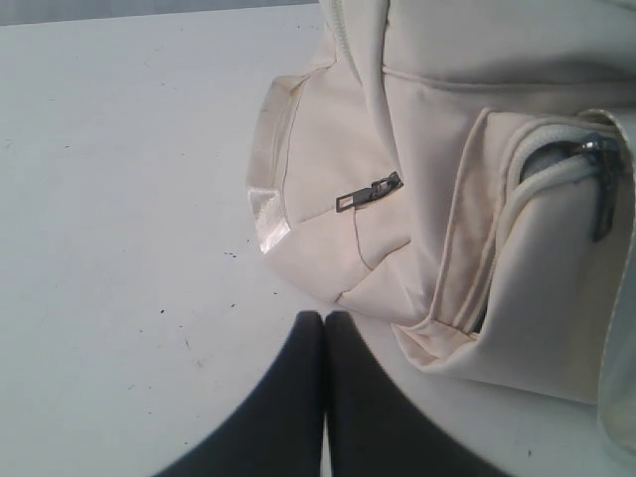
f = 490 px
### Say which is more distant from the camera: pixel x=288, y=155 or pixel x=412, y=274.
Pixel x=288, y=155 is more distant.

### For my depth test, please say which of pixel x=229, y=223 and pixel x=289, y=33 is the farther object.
It's pixel x=289, y=33.

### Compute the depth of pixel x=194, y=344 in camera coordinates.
I'd estimate 279mm.

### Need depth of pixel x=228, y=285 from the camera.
It's about 310mm away.

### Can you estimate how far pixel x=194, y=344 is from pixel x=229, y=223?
Just about 100mm.

